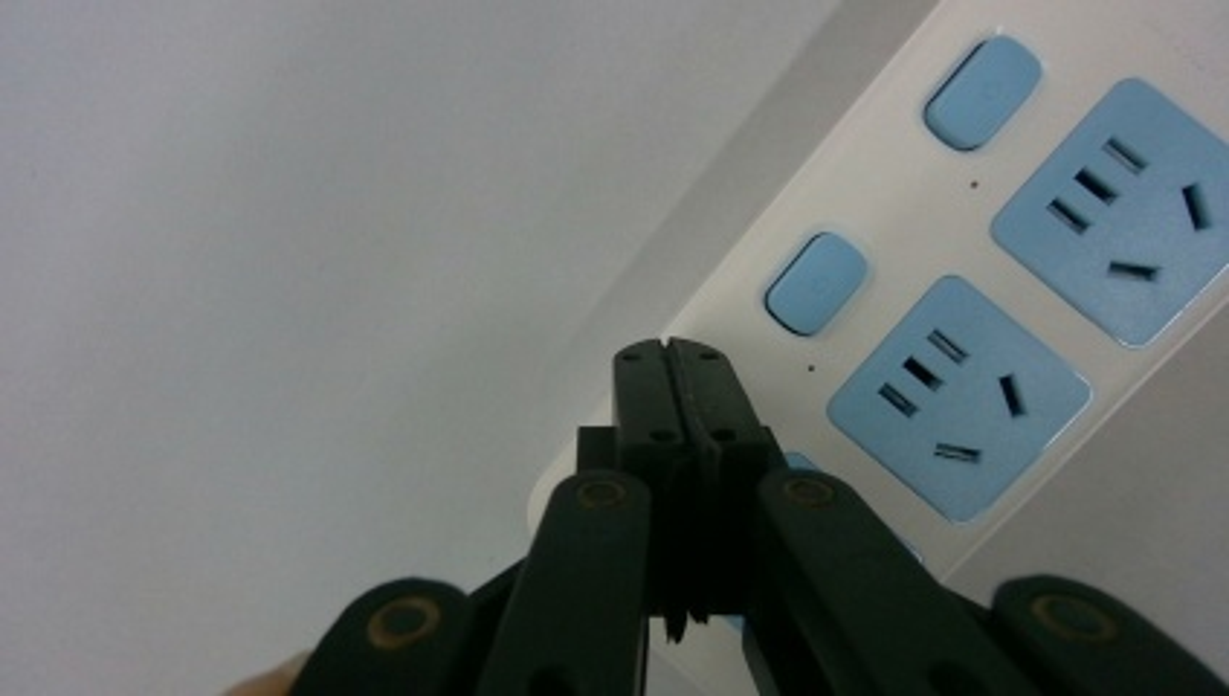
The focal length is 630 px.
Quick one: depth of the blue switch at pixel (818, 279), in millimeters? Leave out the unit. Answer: 113
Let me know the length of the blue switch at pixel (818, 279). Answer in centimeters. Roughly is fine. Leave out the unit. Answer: 2
